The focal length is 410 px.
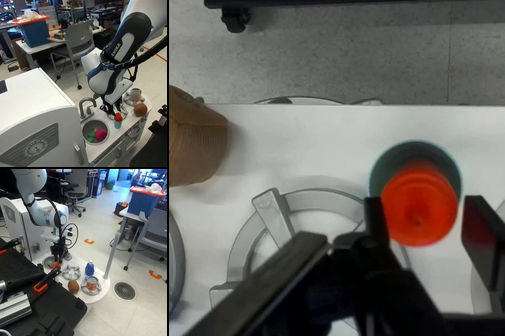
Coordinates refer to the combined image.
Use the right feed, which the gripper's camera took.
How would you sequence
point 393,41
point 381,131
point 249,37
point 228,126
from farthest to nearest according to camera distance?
1. point 249,37
2. point 393,41
3. point 228,126
4. point 381,131

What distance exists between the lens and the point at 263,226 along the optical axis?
0.29 meters

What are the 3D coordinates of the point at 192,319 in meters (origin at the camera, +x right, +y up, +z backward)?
(-0.109, -0.116, -0.315)

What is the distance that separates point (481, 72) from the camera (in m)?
0.71

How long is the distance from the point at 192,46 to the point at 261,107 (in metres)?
0.61

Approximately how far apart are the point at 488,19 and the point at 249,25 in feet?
1.44

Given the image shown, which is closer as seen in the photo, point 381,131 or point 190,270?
point 381,131

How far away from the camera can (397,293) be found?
0.301 ft

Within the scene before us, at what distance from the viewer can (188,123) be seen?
24.9cm

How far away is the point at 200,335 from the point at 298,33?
75.8 cm

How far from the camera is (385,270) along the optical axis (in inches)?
4.16

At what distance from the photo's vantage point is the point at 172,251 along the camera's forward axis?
0.31 metres

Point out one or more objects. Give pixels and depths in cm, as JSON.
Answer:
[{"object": "burner", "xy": [327, 199], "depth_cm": 28.2}]

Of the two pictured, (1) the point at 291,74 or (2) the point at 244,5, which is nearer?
(2) the point at 244,5

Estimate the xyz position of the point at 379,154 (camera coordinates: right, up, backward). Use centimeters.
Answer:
(2.9, 1.0, -28.3)

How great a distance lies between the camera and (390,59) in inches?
29.35

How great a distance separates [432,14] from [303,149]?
1.773 ft

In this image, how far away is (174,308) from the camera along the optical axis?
318 mm
